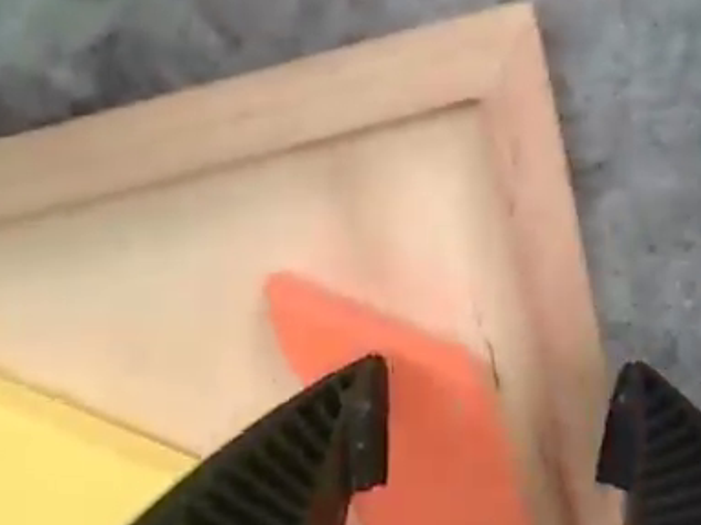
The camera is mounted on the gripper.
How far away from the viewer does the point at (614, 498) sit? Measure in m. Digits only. 0.132
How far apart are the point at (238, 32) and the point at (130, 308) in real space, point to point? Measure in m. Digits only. 0.043
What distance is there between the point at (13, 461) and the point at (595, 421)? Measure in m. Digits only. 0.088
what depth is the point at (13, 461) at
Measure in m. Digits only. 0.128
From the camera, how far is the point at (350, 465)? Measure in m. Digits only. 0.116
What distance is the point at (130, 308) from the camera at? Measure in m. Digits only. 0.126
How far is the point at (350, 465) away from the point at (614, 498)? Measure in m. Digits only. 0.047
